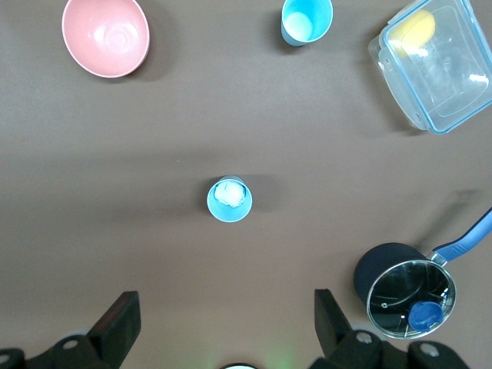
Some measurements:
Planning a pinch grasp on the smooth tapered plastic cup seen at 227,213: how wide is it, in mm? That'd be about 83 mm.
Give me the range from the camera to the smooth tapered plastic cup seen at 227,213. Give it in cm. The camera is 55.4 cm from the smooth tapered plastic cup seen at 227,213.
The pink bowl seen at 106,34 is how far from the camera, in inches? Maybe 19.8 in.
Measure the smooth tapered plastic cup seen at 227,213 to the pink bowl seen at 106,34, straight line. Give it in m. That's roughly 0.374 m.
